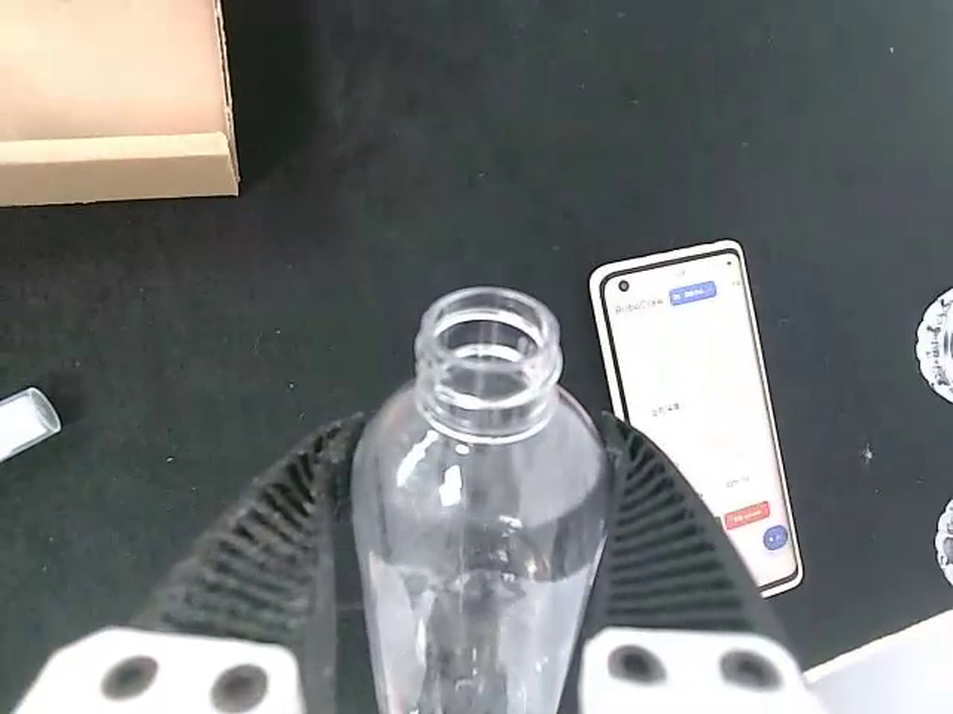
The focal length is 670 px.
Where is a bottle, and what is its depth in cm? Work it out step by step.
Position in the image: (481, 482)
Edges: (353, 500), (606, 500)
Size in the image = 606 - 353 = 253 px
Actual size: about 4.4 cm
Distance from the camera = focal length * actual size / size in the image = 670 * 4.4 / 253 = 11.7 cm
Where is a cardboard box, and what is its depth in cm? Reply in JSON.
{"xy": [116, 97], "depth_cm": 24.5}
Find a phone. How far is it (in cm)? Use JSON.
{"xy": [676, 323], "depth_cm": 30.2}
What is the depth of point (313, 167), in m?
0.27
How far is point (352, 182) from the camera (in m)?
0.27
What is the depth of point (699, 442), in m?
0.30
